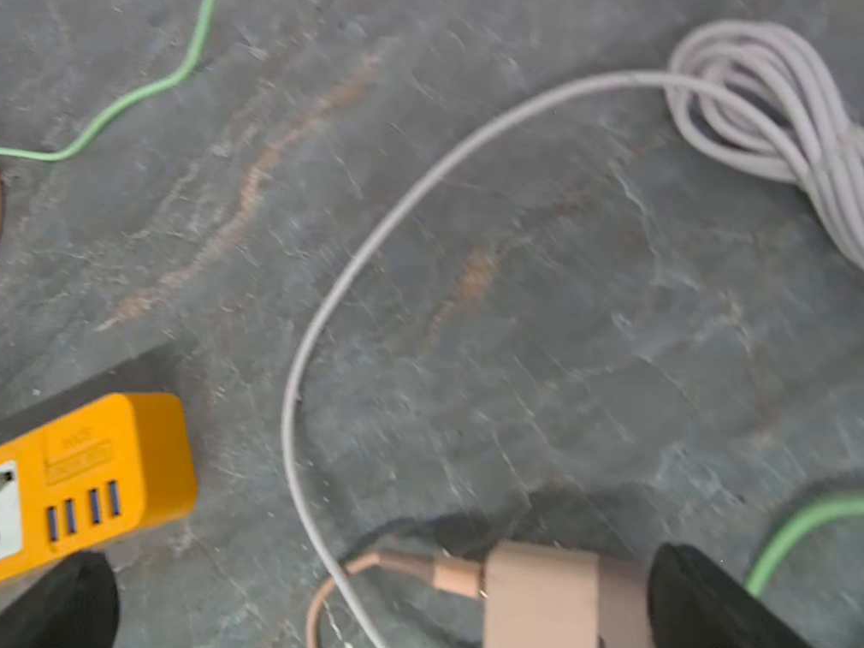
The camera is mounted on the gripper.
Q: Which way, up or down in the wrist camera picture, should the jaws move so they point straight at the pink plug at <564, 646>?
A: Move the hand down.
Q: How far must I translate sideways so my jaws align with the orange power strip at <74, 494>? Roughly is fine.
A: Roughly 118 mm to the left.
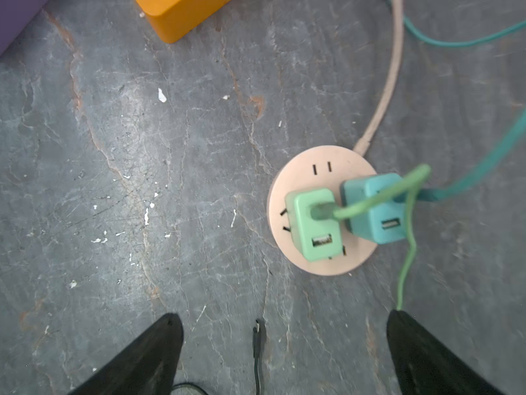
Q: Which way, up or down in the wrist camera picture, should the jaws move so they point straight at the round hub at <320, 160>?
A: Move the hand up.
Q: How far must I translate sideways so my jaws align with the round hub at <320, 160>? Roughly is fine.
A: Roughly 32 mm to the right.
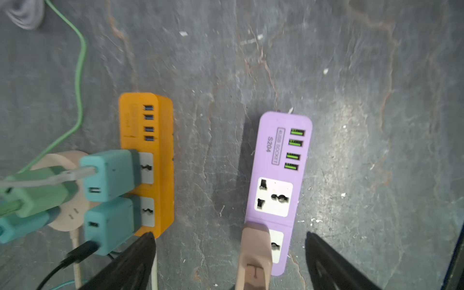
Q: Which way, up or down in the wrist camera picture, should the jaws move so they point straight at the brownish-pink plug?
A: Move the hand down.
Q: How far must I translate sideways so my jaws align with the purple power strip at <279, 155>? Roughly is fine.
A: Roughly 49 mm to the right.
